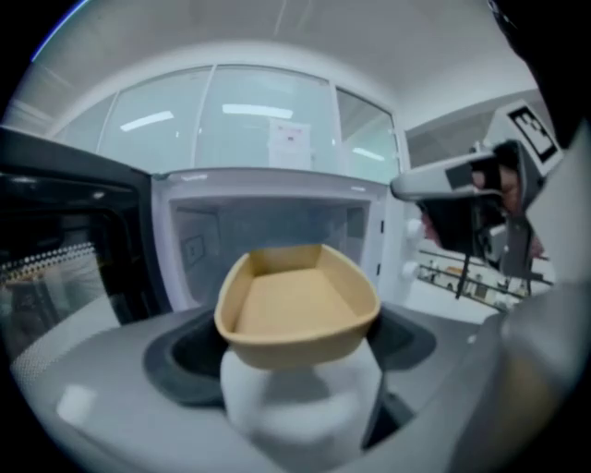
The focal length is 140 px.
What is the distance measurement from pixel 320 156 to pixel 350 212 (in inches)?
36.44

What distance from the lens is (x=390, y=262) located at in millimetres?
220

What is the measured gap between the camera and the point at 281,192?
15.2 cm

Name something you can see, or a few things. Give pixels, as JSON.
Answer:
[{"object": "container", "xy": [298, 300]}]

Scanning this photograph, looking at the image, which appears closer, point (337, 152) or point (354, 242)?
point (354, 242)

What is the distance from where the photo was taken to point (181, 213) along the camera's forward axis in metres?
0.146

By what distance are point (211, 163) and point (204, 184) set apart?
89.0 centimetres

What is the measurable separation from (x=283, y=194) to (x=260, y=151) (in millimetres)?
902

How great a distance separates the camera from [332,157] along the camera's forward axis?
1006 millimetres

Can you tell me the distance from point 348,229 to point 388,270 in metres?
0.106

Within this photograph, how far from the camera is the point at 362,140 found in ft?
3.842

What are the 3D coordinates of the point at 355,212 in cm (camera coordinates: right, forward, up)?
(10.5, 23.9, 4.3)

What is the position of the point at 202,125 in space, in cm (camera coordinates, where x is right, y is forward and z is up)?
(-64.7, 69.5, 77.0)

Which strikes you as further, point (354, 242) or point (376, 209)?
point (354, 242)

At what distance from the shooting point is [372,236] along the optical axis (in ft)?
0.708

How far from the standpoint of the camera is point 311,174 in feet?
0.517

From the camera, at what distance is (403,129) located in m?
1.217
